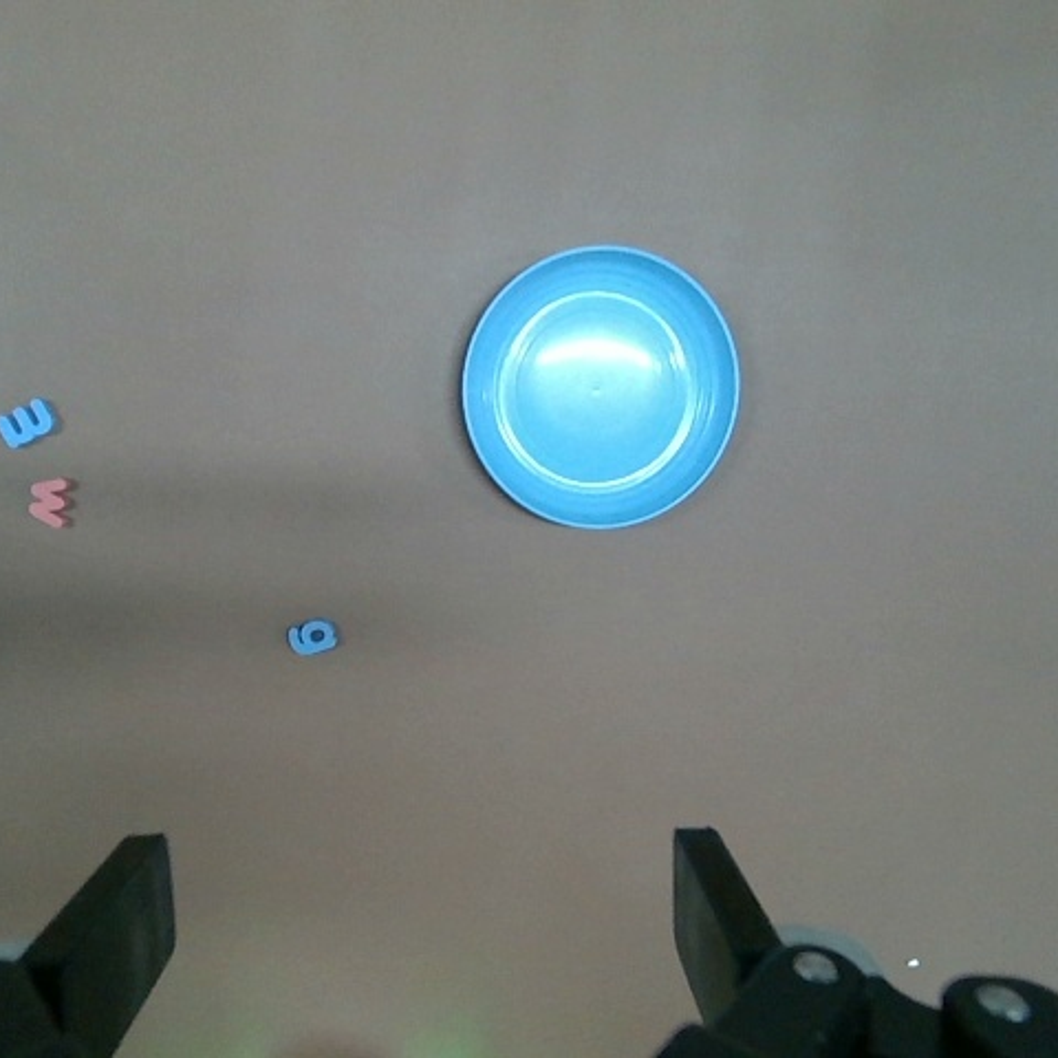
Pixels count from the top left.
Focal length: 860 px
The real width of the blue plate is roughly nineteen centimetres.
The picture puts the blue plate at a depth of sixty-one centimetres.
